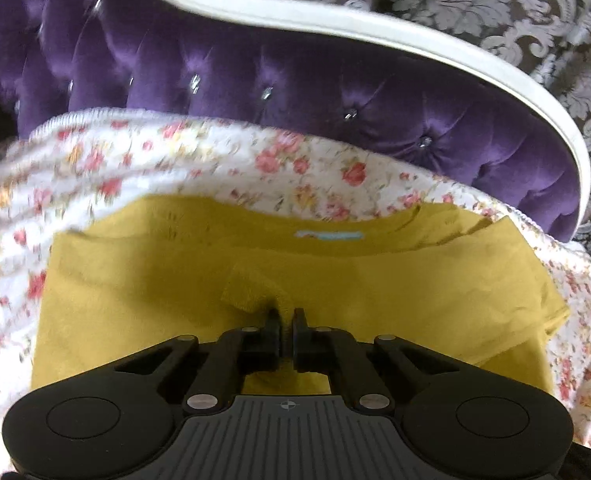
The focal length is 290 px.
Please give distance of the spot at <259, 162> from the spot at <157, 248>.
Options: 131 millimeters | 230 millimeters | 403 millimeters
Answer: 131 millimeters
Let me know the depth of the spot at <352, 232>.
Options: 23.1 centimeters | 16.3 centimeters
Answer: 23.1 centimeters
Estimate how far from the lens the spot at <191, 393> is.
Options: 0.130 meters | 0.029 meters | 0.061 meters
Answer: 0.061 meters
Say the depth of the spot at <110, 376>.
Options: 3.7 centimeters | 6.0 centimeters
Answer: 6.0 centimeters
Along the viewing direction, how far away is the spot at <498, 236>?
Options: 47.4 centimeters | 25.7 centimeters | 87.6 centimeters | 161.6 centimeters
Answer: 25.7 centimeters
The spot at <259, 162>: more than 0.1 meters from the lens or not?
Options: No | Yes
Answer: Yes
